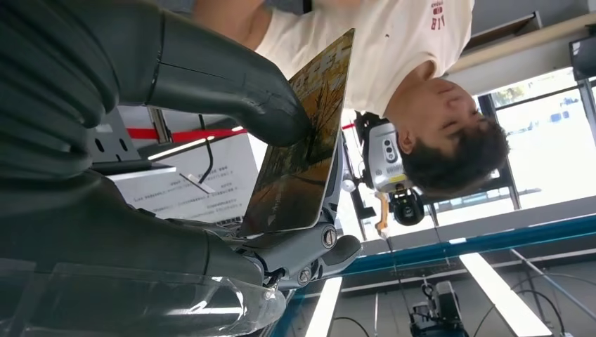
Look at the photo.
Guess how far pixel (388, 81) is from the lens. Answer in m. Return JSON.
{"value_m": 0.709}
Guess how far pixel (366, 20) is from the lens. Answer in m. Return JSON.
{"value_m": 0.642}
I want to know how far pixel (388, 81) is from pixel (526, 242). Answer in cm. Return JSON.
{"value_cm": 329.5}
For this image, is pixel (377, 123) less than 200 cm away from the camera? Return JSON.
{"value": true}
